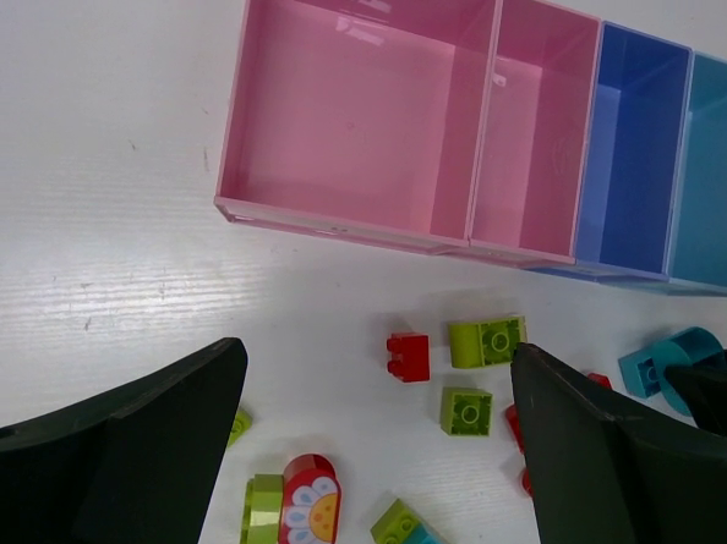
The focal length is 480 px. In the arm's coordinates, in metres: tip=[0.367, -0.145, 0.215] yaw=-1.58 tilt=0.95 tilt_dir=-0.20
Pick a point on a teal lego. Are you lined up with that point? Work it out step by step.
Teal lego: pixel (667, 360)
Spot straight below the gripper: (311, 332)
Error right in the picture ≈ 0.269 m
Error up in the picture ≈ -0.021 m
Picture right, in the arm's axes = (cos(yaw), sin(yaw)) = (cos(-1.58), sin(-1.58)) = (-0.009, -1.000)
Picture up, in the arm's axes = (-sin(yaw), cos(yaw)) = (1.000, -0.009)
Move = error right × picture right + error up × picture up = 0.269 × (-0.009, -1.000) + (-0.021) × (1.000, -0.009) = (-0.023, -0.269) m
New position = tip + move = (0.367, -0.145) + (-0.023, -0.269) = (0.344, -0.414) m
Distance to move = √((-0.023)² + (-0.269)²) = 0.270 m
Lined up (within 0.02 m)? 0.270 ≥ 0.02, so no
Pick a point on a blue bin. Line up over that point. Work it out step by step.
Blue bin: pixel (637, 147)
Spot straight below the gripper: (311, 332)
Error right in the picture ≈ 0.245 m
Error up in the picture ≈ 0.145 m
Picture right, in the arm's axes = (cos(yaw), sin(yaw)) = (cos(-1.58), sin(-1.58)) = (-0.009, -1.000)
Picture up, in the arm's axes = (-sin(yaw), cos(yaw)) = (1.000, -0.009)
Move = error right × picture right + error up × picture up = 0.245 × (-0.009, -1.000) + 0.145 × (1.000, -0.009) = (0.143, -0.246) m
New position = tip + move = (0.367, -0.145) + (0.143, -0.246) = (0.510, -0.391) m
Distance to move = √(0.143² + (-0.246)²) = 0.285 m
Lined up to begin with (within 0.02 m)? 0.285 ≥ 0.02, so no
